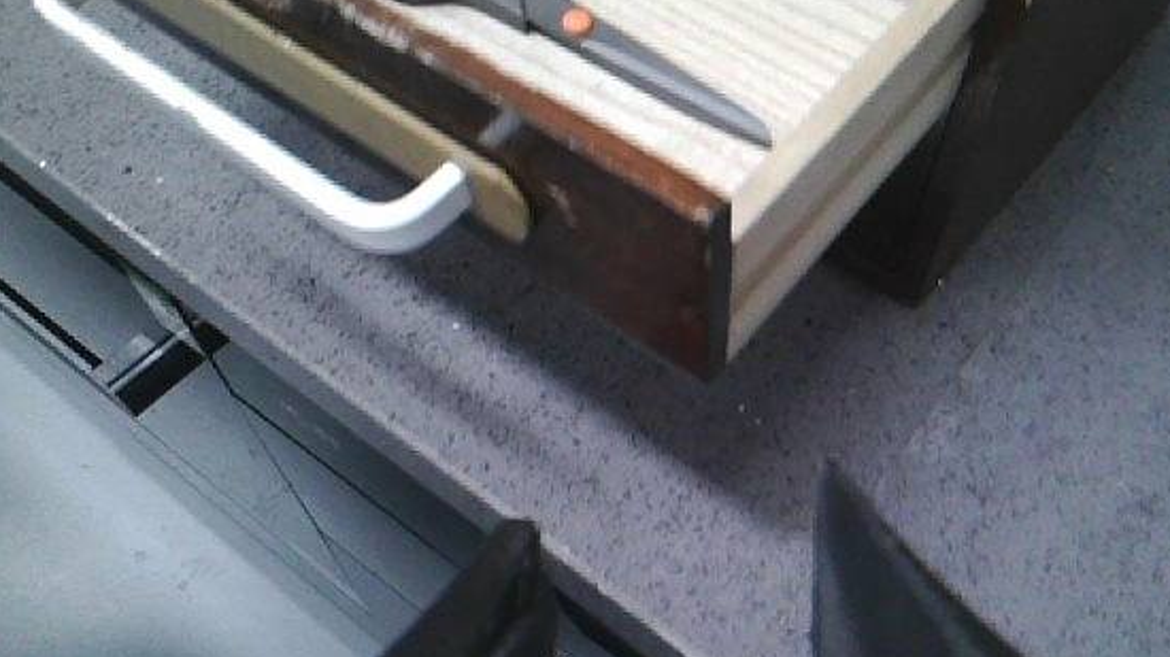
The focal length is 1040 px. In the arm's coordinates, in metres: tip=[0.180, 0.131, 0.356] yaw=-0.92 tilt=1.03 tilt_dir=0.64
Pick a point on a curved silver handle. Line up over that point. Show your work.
Curved silver handle: at (398, 226)
Going straight down, the gripper lands: below the picture
Error right in the picture ≈ -0.074 m
Error up in the picture ≈ 0.139 m
Picture right, in the arm's axes = (cos(yaw), sin(yaw)) = (cos(-0.92), sin(-0.92)) = (0.606, -0.796)
Picture up, in the arm's axes = (-sin(yaw), cos(yaw)) = (0.796, 0.606)
Move = error right * picture right + error up * picture up = -0.074 * (0.606, -0.796) + 0.139 * (0.796, 0.606) = (0.066, 0.143) m
Goal = tip + move = (0.180, 0.131) + (0.066, 0.143) = (0.246, 0.274) m
Length of the move = sqrt(0.066^2 + 0.143^2) = 0.157 m
Lined up already (within 0.02 m)? 0.157 >= 0.02, so no
